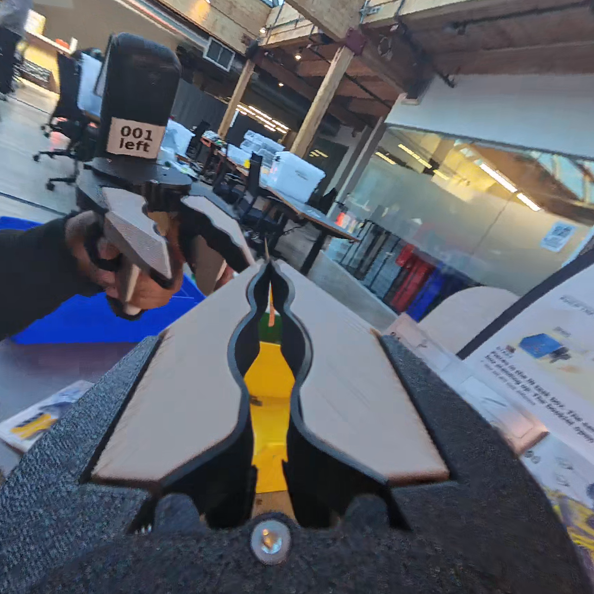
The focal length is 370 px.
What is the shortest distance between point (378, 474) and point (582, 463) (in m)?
0.315

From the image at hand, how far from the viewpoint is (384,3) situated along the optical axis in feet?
16.248

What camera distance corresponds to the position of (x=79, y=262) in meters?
0.297

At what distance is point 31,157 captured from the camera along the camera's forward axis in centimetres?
347.9

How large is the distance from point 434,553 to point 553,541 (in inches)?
0.81

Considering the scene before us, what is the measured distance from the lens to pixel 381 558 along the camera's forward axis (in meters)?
0.050

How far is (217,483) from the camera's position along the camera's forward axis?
0.069 meters

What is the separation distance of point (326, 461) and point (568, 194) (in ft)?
15.686

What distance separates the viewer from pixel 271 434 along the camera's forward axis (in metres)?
0.578

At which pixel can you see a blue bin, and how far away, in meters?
[100,316], 0.535 meters

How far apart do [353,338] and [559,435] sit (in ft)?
1.021

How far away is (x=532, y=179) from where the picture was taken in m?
4.228

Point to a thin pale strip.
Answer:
[272,322]

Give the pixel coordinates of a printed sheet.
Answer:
(43, 418)

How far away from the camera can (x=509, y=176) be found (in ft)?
14.684

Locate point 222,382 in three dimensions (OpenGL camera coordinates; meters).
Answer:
(-0.017, -0.019, -0.081)

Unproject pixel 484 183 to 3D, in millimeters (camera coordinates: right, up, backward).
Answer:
(2268, 1382, -4719)

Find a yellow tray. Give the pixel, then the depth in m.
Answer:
(265, 399), 0.659 m
